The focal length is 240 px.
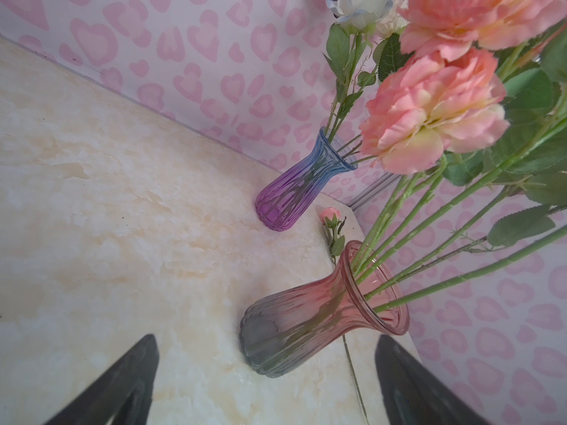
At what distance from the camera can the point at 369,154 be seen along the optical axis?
17.1cm

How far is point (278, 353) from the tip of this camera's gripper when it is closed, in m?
0.251

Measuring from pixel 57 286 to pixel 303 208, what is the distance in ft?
1.363

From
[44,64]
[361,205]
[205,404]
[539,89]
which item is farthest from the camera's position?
[361,205]

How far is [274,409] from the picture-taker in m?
0.335

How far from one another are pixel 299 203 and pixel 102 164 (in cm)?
36.2

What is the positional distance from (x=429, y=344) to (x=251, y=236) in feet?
2.052

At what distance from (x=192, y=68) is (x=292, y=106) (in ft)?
0.832

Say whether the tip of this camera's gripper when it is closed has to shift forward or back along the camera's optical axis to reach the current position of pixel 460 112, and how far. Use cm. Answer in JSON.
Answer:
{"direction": "forward", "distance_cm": 3.8}

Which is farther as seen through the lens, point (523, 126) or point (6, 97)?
point (6, 97)

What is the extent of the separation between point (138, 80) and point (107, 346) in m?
0.479

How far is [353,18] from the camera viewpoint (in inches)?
12.48

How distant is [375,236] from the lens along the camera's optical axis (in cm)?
22.4

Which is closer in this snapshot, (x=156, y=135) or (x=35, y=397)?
(x=35, y=397)

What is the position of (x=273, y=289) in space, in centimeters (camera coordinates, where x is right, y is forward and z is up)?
(-2.1, 45.6, -13.8)

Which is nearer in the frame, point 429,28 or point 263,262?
point 429,28

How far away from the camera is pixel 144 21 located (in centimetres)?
41.9

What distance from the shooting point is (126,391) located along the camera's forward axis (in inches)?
2.78

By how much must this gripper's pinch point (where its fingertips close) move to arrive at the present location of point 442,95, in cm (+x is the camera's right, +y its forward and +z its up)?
(9.1, 3.8, 10.8)

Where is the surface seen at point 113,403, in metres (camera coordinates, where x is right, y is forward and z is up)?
(-0.049, 0.065, -0.051)

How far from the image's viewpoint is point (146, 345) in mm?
83

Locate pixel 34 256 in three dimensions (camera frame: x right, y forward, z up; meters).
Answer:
(-0.277, 0.243, -0.046)

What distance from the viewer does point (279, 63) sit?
1.764 feet

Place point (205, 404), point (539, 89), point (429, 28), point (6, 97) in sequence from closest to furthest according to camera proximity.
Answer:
1. point (429, 28)
2. point (539, 89)
3. point (205, 404)
4. point (6, 97)

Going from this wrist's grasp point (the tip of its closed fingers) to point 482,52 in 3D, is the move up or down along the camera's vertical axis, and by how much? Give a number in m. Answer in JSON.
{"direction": "up", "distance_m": 0.128}

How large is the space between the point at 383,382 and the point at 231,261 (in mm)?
359

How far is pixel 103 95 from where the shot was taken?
0.433 m
